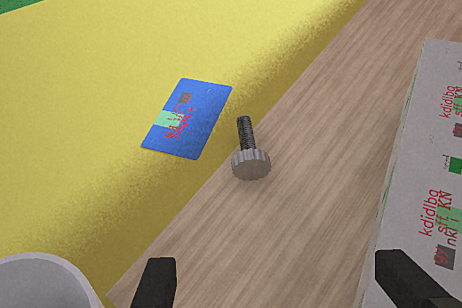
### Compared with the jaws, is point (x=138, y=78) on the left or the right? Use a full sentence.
Relative to the gripper, point (x=138, y=78) is on the left.

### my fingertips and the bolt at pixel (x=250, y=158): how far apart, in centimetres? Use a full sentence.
The separation between the fingertips and the bolt at pixel (x=250, y=158) measures 14.5cm.

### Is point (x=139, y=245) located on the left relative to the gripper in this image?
yes

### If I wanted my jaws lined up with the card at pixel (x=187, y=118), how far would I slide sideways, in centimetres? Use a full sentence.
The left-right offset of the card at pixel (x=187, y=118) with respect to the end effector is 4.6cm to the left.

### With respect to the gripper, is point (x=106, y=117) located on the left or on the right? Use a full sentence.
From the hand's current position, point (x=106, y=117) is to the left.

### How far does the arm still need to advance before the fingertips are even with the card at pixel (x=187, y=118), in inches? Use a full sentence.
Looking down the gripper's axis, the fingertips are behind the card at pixel (x=187, y=118) by 8.6in.

